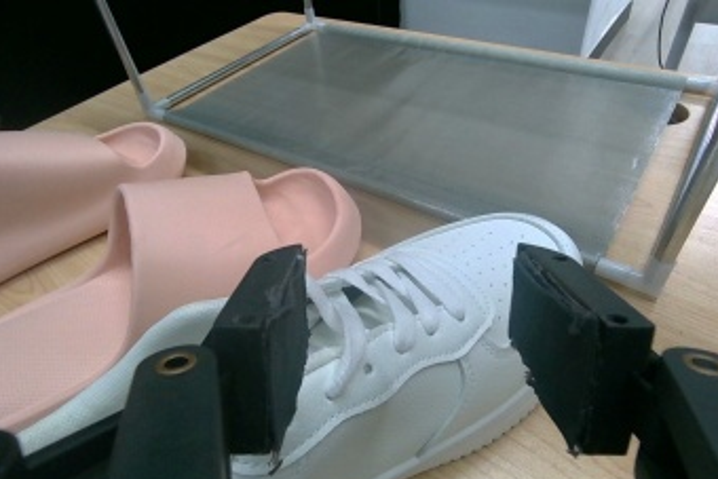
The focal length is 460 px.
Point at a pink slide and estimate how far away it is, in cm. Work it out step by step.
Pixel: (28, 205)
Edge pixels: (3, 131), (63, 250)
Size in the image = sqrt((63 - 3)^2 + (250 - 131)^2) = 133 px
True size: about 9.0 cm
Depth = focal length * true size / size in the image = 460 * 9.0 / 133 = 31.1 cm
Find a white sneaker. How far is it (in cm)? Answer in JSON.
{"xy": [417, 393], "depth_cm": 15.8}
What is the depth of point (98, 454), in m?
0.064
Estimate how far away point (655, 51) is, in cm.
178.6
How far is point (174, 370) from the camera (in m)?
0.069
